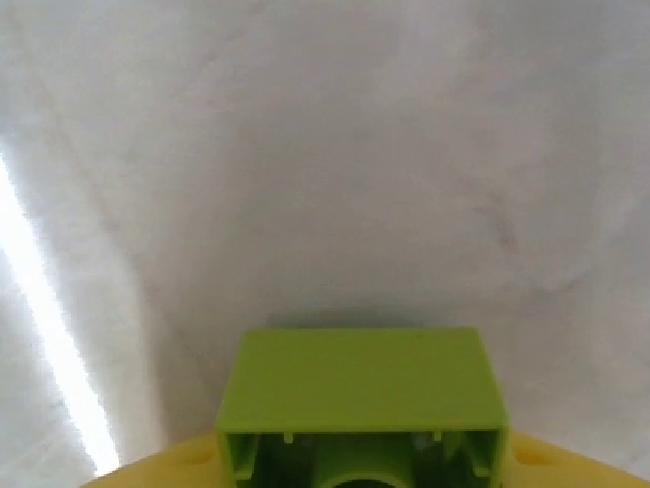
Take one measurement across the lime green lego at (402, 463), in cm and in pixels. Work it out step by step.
True size ≈ 3.1 cm
Endpoints: (224, 463), (501, 463)
Size in the image = 501 − 224 = 277 px
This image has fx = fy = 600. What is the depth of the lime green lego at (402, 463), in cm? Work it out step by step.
Distance from the camera = focal length × true size / size in the image = 600 × 3.1 / 277 = 6.7 cm
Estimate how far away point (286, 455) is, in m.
0.080
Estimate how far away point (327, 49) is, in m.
0.071
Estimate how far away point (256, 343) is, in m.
0.077
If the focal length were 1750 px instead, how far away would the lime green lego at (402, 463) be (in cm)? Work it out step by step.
Distance from the camera = focal length × true size / size in the image = 1750 × 3.1 / 277 = 19.6 cm
